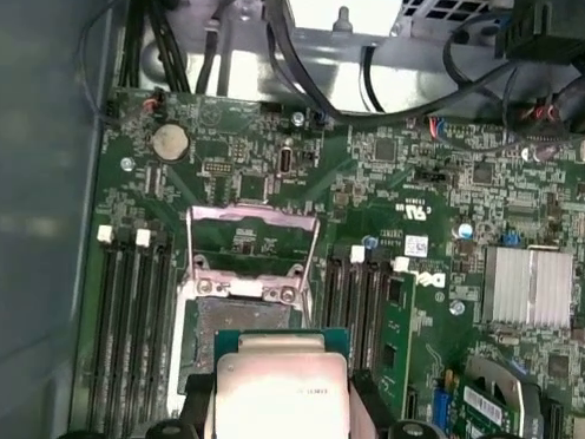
<question>Suppose the frame were flipped horizontally; would the round coin battery at (170, 139) then be leftward of the finned silver heatsink at (528, 286)? Answer in JSON.</question>
<answer>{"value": "no"}</answer>
<question>If every pixel's x is replaced by the image width minus x, which side of the finned silver heatsink at (528, 286) does the round coin battery at (170, 139) land on, right or left? Answer in JSON.</question>
<answer>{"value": "right"}</answer>
<question>In a largest-first ranking, would it be wrong to place the round coin battery at (170, 139) behind the finned silver heatsink at (528, 286)? Answer in JSON.</question>
<answer>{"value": "no"}</answer>
<question>If fog creeps into the image from the bottom edge, which of the round coin battery at (170, 139) or the finned silver heatsink at (528, 286) is swallowed first? Answer in JSON.</question>
<answer>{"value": "the finned silver heatsink"}</answer>
<question>If someone assumed the round coin battery at (170, 139) was exactly as large as the finned silver heatsink at (528, 286), would they underestimate or overestimate the size of the round coin battery at (170, 139)? Answer in JSON.</question>
<answer>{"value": "overestimate"}</answer>
